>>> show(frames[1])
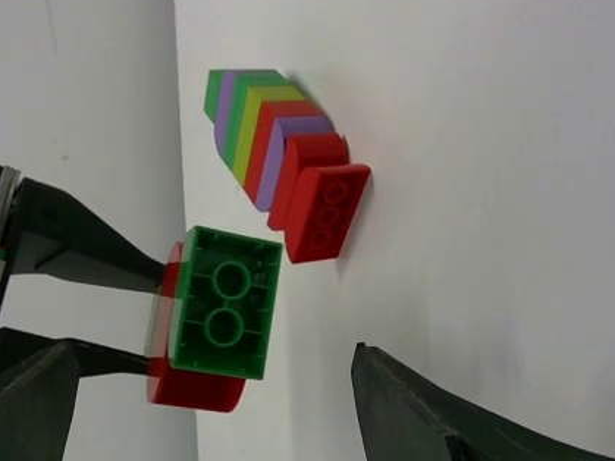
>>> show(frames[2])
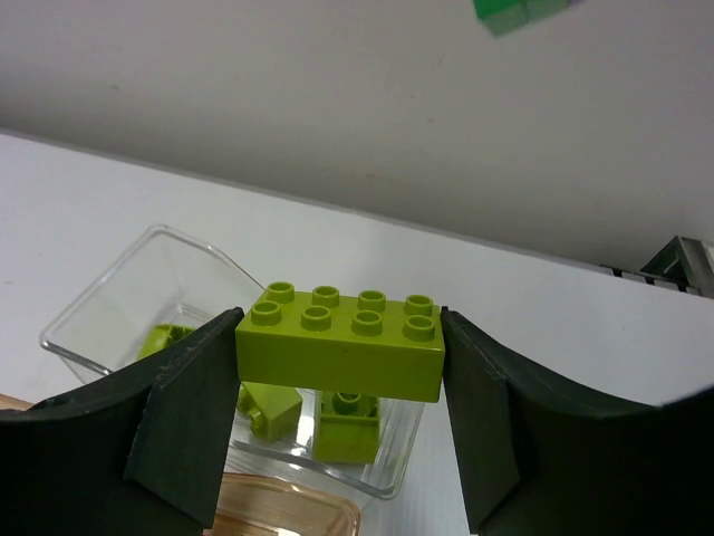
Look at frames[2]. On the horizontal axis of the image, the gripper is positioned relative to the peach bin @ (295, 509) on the right.
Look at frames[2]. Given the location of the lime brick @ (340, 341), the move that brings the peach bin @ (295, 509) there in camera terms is 21 millimetres to the right, 78 millimetres up and 50 millimetres back.
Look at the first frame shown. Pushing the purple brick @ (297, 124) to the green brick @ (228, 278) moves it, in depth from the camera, closer
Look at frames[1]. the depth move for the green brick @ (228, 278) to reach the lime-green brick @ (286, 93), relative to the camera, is farther
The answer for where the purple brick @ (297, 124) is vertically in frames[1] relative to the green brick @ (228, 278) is up.
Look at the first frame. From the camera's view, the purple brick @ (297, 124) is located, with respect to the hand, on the right.
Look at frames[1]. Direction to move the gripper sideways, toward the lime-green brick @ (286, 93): right.
